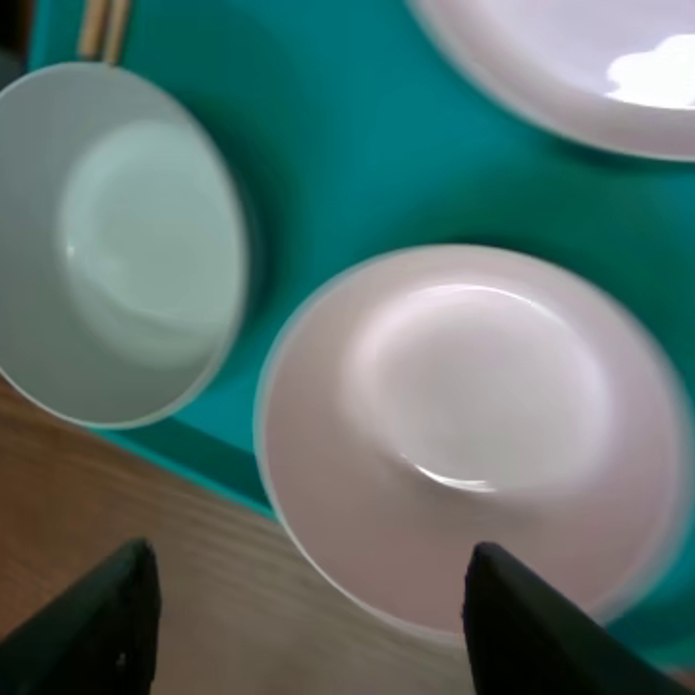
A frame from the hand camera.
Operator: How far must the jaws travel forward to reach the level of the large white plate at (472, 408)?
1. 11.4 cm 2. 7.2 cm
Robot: 1
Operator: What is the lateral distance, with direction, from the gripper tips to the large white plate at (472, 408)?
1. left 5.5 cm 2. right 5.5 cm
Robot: 2
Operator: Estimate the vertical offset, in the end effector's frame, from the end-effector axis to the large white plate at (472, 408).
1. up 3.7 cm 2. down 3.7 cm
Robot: 2
